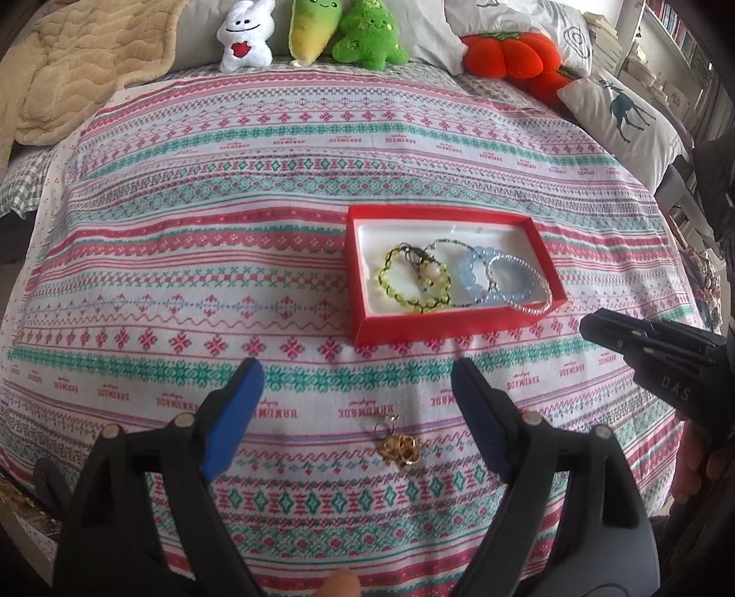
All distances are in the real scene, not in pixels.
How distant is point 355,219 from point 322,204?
62mm

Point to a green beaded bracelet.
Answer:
[398, 286]

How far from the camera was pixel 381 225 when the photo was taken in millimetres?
221

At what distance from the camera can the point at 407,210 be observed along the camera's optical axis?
0.216 meters

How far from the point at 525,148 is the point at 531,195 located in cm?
11.1

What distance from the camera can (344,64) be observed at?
46.7cm

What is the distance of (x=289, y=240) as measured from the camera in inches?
9.64

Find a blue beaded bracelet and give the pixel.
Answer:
(473,280)

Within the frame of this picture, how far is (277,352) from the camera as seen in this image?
198mm

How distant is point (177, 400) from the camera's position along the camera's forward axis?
0.165 metres

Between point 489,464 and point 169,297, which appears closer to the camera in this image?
point 489,464

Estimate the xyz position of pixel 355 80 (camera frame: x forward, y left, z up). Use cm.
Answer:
(35.6, 0.0, 32.8)

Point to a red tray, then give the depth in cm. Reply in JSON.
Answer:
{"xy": [363, 322], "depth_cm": 17.0}

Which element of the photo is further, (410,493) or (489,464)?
(410,493)

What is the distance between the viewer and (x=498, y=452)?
2.72 inches

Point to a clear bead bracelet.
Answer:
(528, 306)

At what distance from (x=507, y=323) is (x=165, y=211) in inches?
14.00

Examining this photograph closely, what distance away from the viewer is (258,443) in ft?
0.539

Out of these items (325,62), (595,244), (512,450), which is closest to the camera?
(512,450)

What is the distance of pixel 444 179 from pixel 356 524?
1.145 ft

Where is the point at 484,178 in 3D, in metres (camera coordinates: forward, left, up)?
(0.333, -0.174, 0.149)
